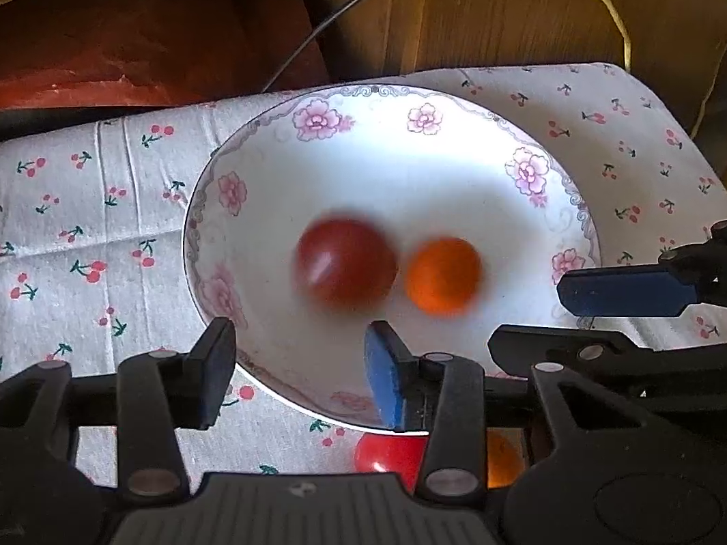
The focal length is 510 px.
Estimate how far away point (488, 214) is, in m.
0.24
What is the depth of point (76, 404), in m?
0.09
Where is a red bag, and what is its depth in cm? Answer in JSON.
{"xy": [107, 46], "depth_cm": 27.6}
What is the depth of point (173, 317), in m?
0.22
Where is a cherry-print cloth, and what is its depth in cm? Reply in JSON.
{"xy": [25, 258], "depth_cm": 23.1}
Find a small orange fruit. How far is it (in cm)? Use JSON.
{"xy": [443, 275], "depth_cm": 19.8}
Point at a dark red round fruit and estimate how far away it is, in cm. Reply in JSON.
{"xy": [346, 261], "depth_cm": 20.7}
